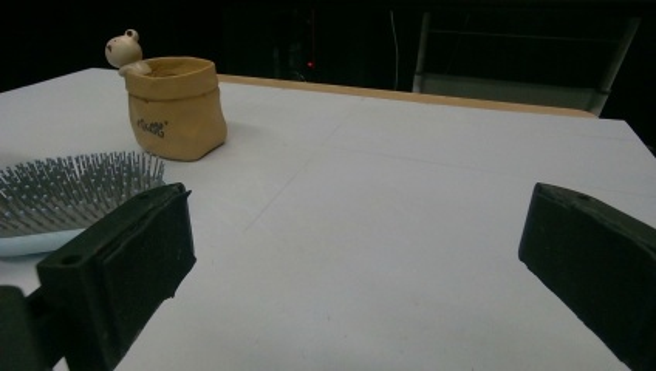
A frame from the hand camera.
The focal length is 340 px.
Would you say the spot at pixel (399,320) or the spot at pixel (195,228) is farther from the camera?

Farther: the spot at pixel (195,228)

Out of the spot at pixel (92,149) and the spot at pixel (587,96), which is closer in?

The spot at pixel (92,149).

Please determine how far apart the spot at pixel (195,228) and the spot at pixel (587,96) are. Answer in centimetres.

Roughly 173.1cm in a straight line.

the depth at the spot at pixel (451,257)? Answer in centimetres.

Close to 19.8cm.

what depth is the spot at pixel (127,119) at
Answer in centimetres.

About 39.3cm from the camera.

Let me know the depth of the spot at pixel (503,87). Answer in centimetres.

The camera is 154.1cm from the spot at pixel (503,87).

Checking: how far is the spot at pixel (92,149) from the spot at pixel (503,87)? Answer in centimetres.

Somewhere around 165.3cm.

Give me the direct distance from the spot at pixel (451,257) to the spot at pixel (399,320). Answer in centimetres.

I get 5.6cm.

